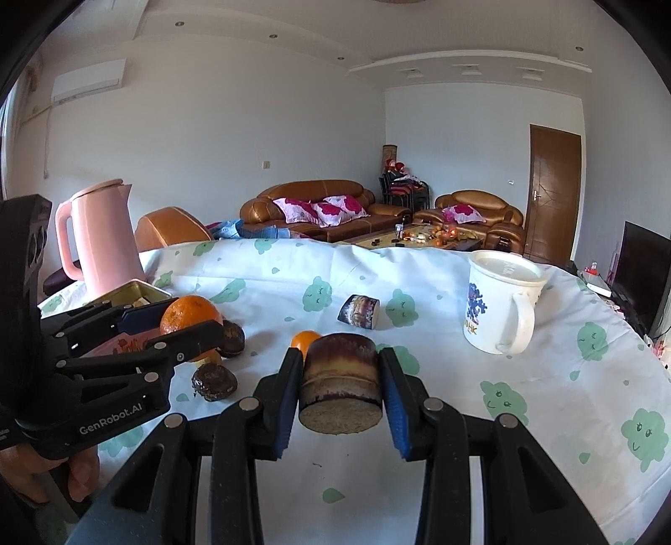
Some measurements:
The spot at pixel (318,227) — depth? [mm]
2414 mm
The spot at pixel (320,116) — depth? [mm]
3007 mm
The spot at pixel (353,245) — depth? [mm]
418 mm
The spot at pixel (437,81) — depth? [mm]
3033 mm
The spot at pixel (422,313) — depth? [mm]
330 mm
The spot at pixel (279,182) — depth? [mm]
2874 mm
